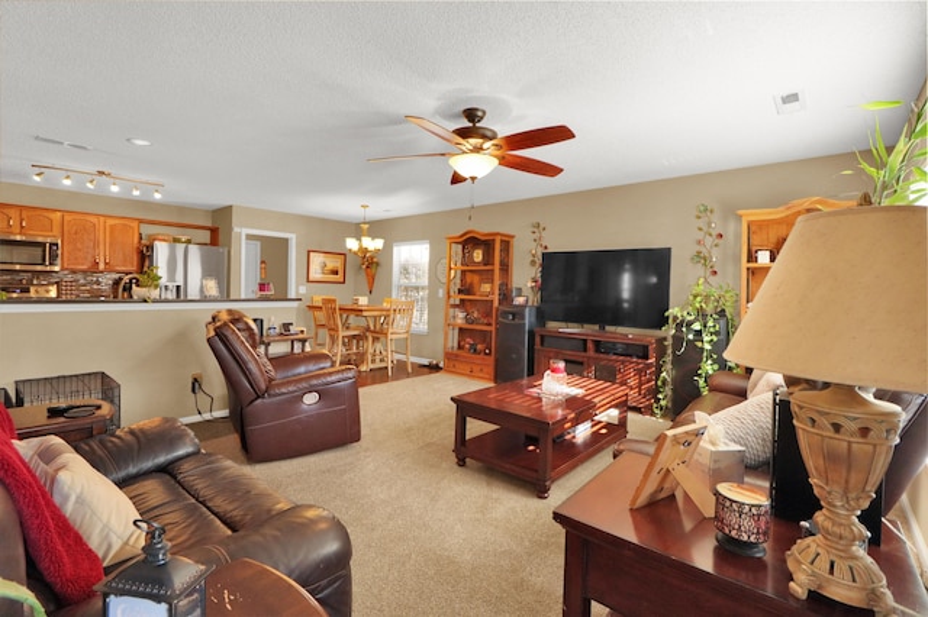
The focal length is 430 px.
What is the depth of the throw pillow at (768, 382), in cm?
239.7
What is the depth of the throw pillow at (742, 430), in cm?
141.7
